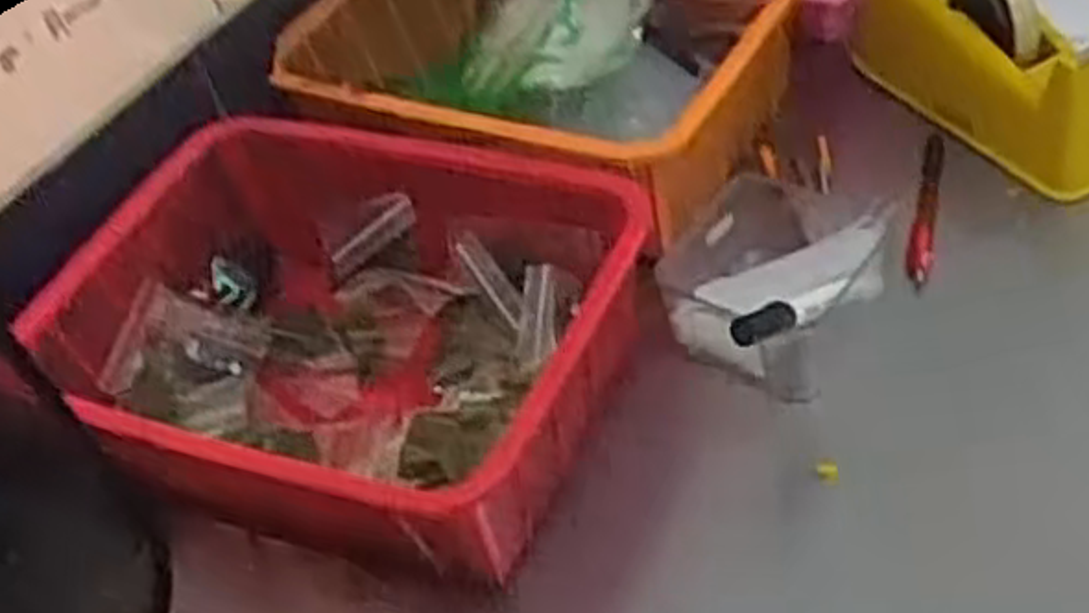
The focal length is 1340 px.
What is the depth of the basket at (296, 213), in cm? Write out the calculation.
Opposite edges: (32, 299), (595, 418)
Physical size: about 31.2 cm
Size in pixels = sqrt((595 - 32)^2 + (418 - 299)^2) = 575 px
Distance from the camera = focal length * physical size / size in pixels = 1340 * 31.2 / 575 = 72.7 cm
